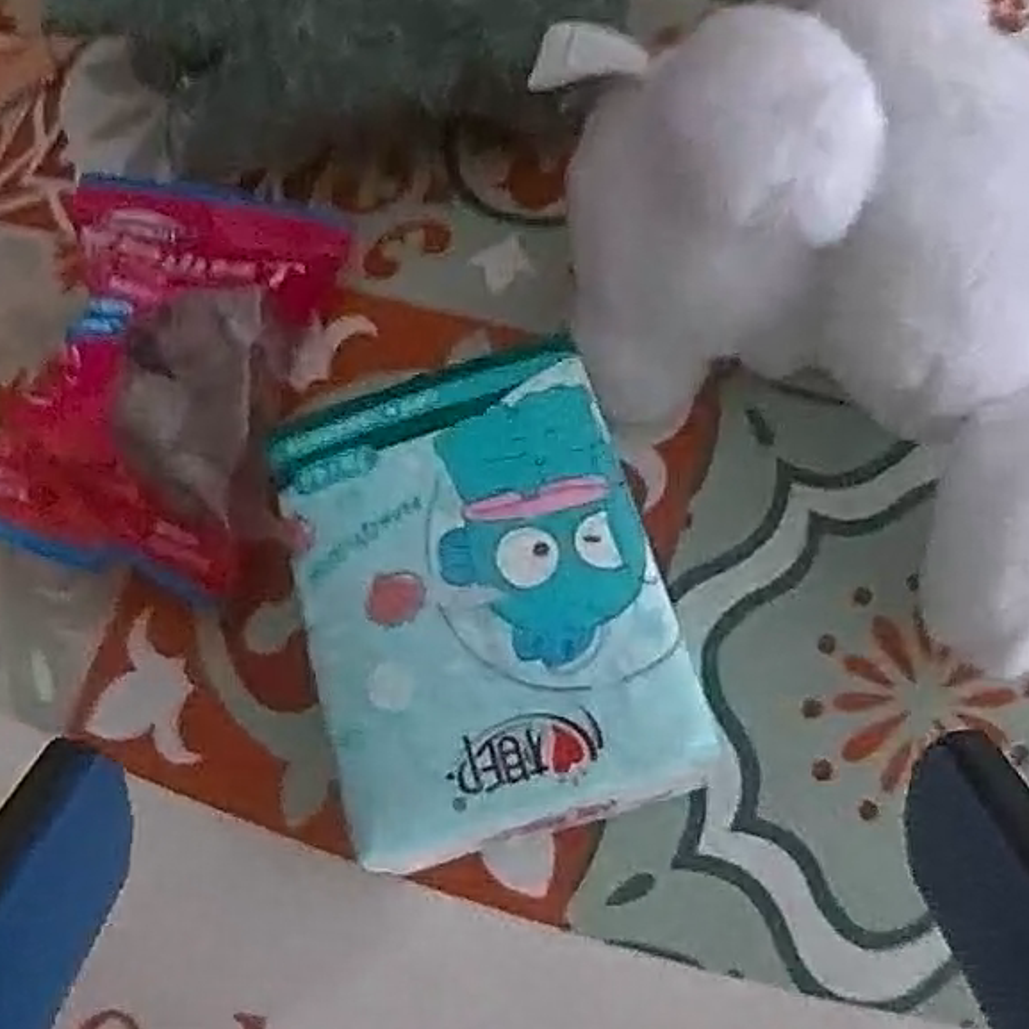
**Question:** Pick the light-blue tissue pack as your reference: is the white plush toy to the left or to the right in the frame?
Options: right | left
**Answer:** right

**Question:** Does the light-blue tissue pack have a width smaller than 120 millimetres?
Options: No | Yes
**Answer:** Yes

**Question:** The light-blue tissue pack stays where it is. Does the white plush toy need to move up or down in the image to get there?
Options: up | down
**Answer:** down

